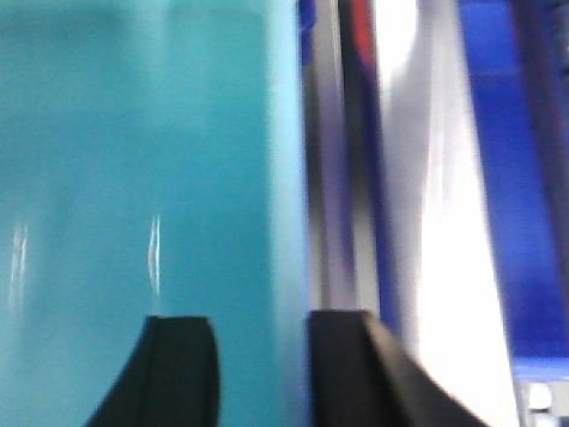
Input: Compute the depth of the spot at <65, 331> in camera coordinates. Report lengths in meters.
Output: About 0.198 meters
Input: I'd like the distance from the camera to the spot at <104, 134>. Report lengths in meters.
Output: About 0.211 meters
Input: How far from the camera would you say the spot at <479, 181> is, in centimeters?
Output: About 26.7 centimeters
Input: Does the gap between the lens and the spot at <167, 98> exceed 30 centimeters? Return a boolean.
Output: False
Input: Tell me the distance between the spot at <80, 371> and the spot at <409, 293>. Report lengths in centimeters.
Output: About 12.7 centimeters
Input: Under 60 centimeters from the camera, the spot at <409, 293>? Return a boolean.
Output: True
